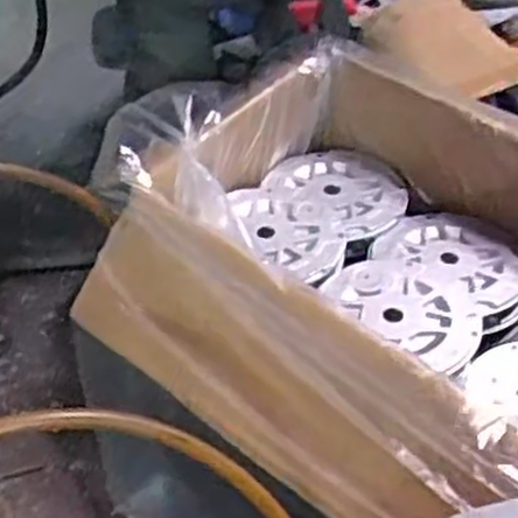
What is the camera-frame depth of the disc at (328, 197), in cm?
83.2
